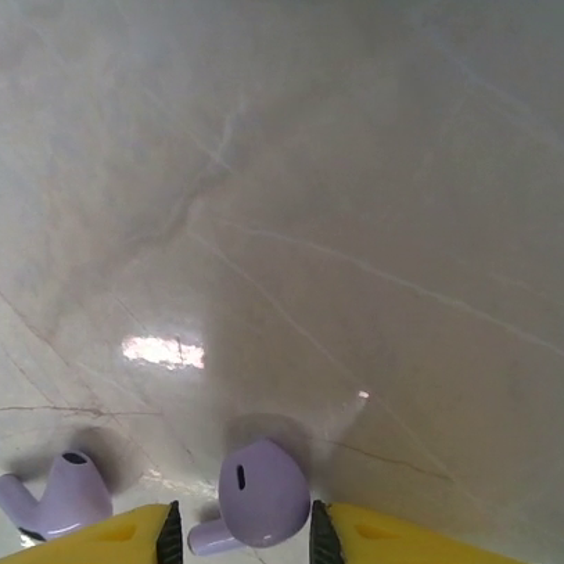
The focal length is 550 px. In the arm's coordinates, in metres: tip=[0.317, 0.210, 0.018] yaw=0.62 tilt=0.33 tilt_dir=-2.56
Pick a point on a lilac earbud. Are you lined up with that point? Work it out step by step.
Lilac earbud: pixel (262, 484)
Going straight down, the gripper lands at: (244, 531)
Gap right in the image ≈ 0.003 m
Gap up in the image ≈ 0.011 m
Image right, in the arm's axes = (cos(yaw), sin(yaw)) = (cos(0.62), sin(0.62)) = (0.814, 0.581)
Image up, in the arm's axes = (-sin(yaw), cos(yaw)) = (-0.581, 0.814)
Move = gap right · image right + gap up · image up = 0.003 · (0.814, 0.581) + 0.011 · (-0.581, 0.814) = (-0.004, 0.011) m
Goal = tip + move = (0.317, 0.210) + (-0.004, 0.011) = (0.313, 0.221) m
Distance to move = √((-0.004)² + 0.011²) = 0.012 m
Lined up (within 0.02 m)? 0.012 < 0.02, so yes
